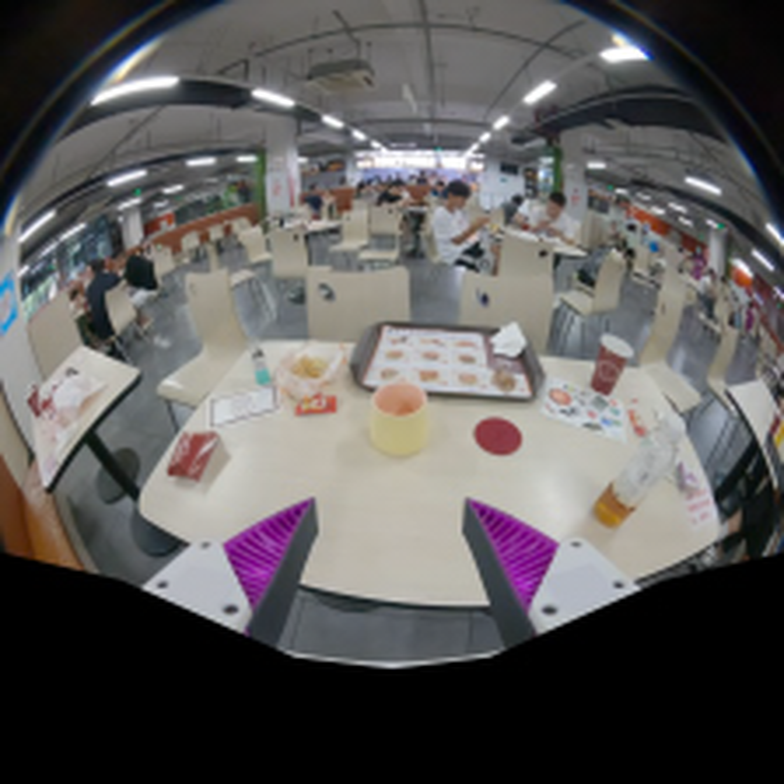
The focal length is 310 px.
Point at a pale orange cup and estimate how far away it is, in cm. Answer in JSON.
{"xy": [397, 400], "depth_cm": 51.9}
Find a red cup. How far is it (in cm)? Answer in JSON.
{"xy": [614, 355], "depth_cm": 53.9}
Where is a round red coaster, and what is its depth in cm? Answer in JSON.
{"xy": [495, 435], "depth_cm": 52.4}
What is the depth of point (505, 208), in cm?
367.8
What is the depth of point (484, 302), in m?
0.932
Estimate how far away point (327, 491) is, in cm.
44.6
